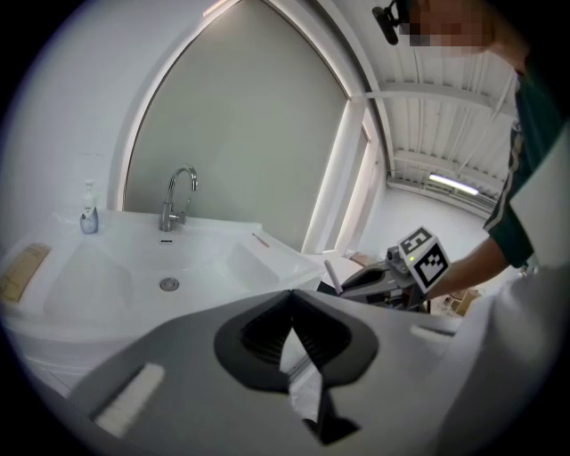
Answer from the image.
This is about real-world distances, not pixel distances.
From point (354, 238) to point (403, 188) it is 2.31 metres.
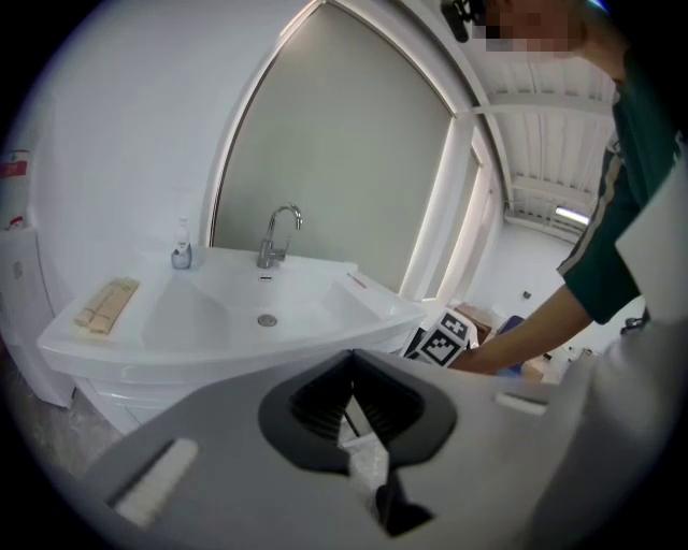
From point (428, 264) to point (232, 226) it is 1.48 metres.
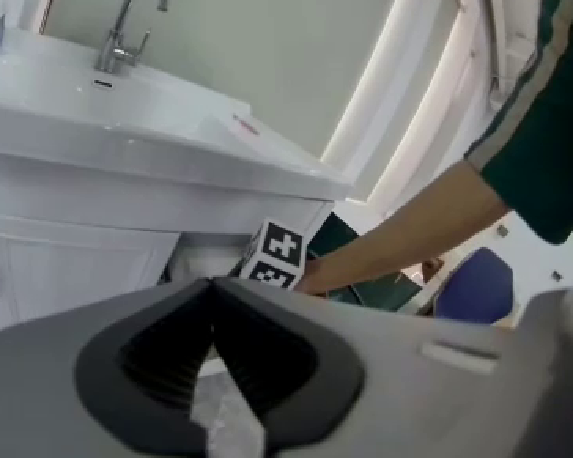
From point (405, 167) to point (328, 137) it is 1.14 metres.
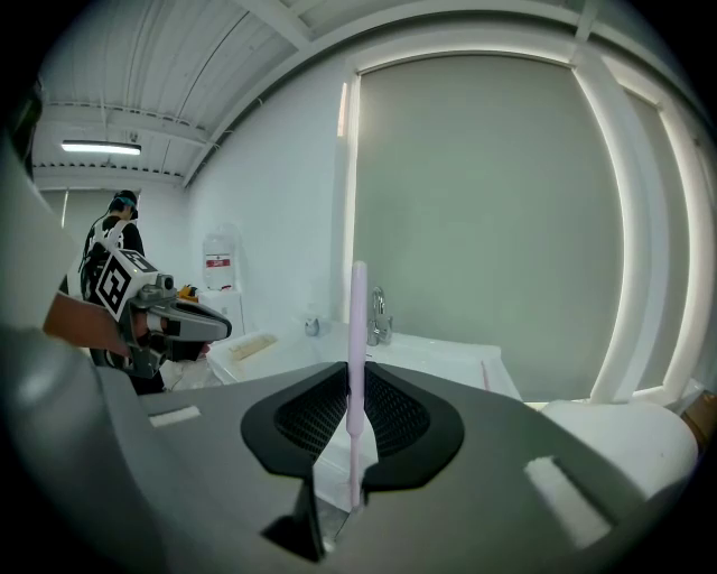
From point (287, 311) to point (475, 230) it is 1.08 metres.
